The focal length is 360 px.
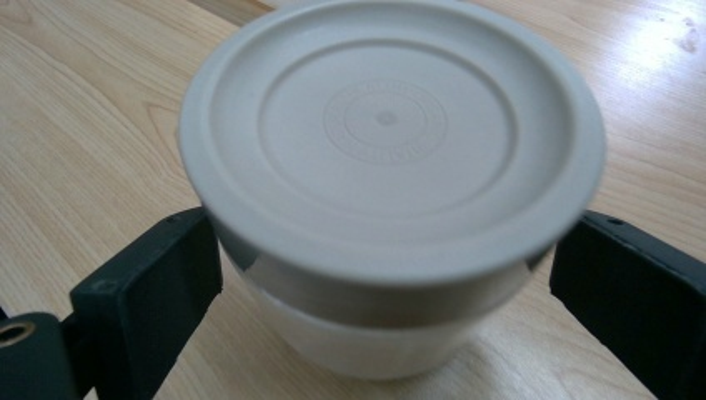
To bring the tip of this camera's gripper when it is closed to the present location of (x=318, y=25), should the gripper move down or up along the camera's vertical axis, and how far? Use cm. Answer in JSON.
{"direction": "up", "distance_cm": 5.7}

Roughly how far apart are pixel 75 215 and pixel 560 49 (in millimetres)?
281

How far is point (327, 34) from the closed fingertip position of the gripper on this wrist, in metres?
0.058

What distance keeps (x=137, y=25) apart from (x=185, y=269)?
0.246m

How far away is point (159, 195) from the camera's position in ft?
0.536

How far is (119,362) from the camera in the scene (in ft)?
0.195

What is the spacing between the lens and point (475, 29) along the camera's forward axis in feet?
0.318

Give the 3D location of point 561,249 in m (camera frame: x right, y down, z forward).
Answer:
(0.051, 0.012, 0.086)

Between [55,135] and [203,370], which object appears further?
[55,135]

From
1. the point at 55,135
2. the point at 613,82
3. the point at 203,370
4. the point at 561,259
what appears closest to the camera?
the point at 561,259

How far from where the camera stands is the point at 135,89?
0.207m

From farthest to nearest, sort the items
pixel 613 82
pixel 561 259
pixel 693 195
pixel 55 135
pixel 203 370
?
pixel 613 82 → pixel 55 135 → pixel 693 195 → pixel 203 370 → pixel 561 259

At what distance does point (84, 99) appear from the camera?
202 mm

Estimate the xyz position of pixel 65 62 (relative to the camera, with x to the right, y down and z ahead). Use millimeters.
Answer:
(-177, -86, 223)

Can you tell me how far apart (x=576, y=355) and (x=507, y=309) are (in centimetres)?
2.6

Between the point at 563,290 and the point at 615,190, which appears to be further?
the point at 615,190

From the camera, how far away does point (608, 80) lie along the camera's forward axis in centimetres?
20.7

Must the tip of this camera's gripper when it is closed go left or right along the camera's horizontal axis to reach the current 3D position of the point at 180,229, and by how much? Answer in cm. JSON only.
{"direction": "left", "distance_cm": 4.5}

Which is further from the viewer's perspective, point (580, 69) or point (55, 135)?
point (580, 69)

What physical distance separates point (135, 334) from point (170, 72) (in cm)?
19.7

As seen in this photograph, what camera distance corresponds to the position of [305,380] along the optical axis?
0.392 feet

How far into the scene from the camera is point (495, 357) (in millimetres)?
123

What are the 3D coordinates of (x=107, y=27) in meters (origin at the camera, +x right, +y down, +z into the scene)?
(-0.167, -0.119, 0.245)

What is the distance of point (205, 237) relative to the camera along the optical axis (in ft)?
0.268

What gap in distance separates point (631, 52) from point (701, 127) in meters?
0.067

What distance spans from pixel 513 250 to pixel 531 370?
0.080m

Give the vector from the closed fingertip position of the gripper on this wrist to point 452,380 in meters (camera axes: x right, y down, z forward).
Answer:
(0.024, 0.051, 0.007)
